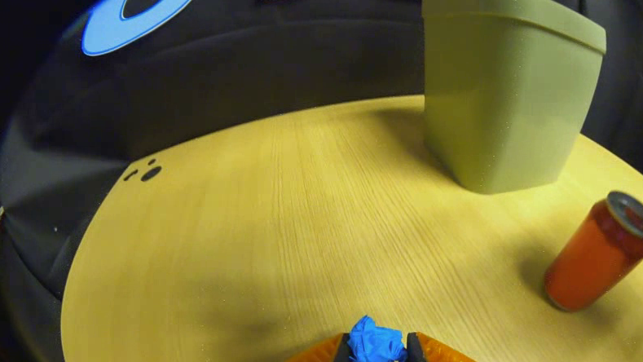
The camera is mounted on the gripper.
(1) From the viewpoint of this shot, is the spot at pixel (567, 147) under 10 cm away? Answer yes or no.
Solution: No
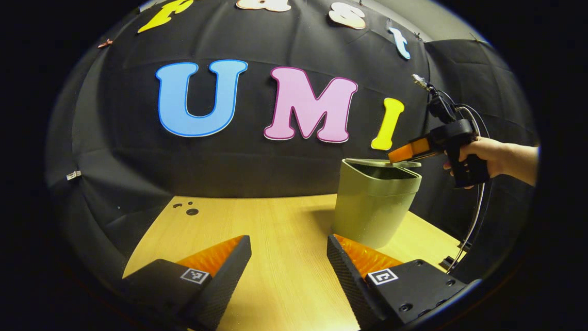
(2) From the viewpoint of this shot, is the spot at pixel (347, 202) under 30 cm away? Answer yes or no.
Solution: No
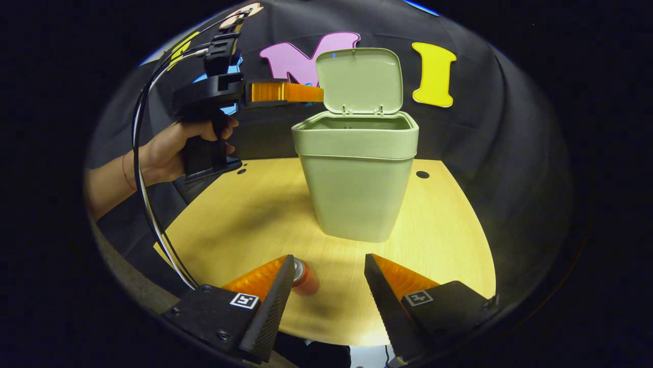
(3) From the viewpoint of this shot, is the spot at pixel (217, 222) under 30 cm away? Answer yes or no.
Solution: No
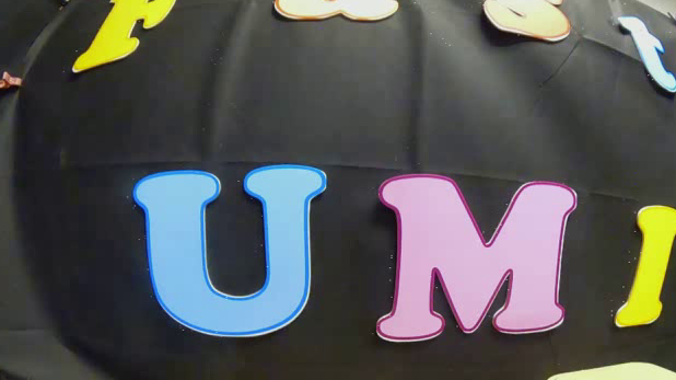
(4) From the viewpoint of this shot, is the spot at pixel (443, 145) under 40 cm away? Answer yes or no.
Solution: No
